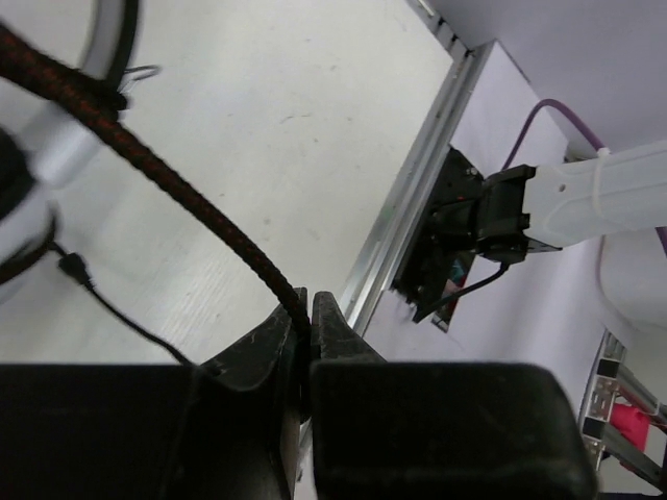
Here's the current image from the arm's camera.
If this photo were rotated a full 360 degrees, would the metal rail located at (411, 198) end up to the left or right of the white ear cup located at (46, 156)?

right

If a radar at the camera scanned the scene, which of the white ear cup located at (46, 156) or the metal rail located at (411, 198) would give the longer echo delay?

the metal rail

A lid slides in horizontally and hides the metal rail located at (411, 198) only after hiding the white ear cup located at (46, 156). From which side of the image does it enter: left or right?

left

Does the metal rail located at (411, 198) fall short of being as far from the camera as the white ear cup located at (46, 156)?

no

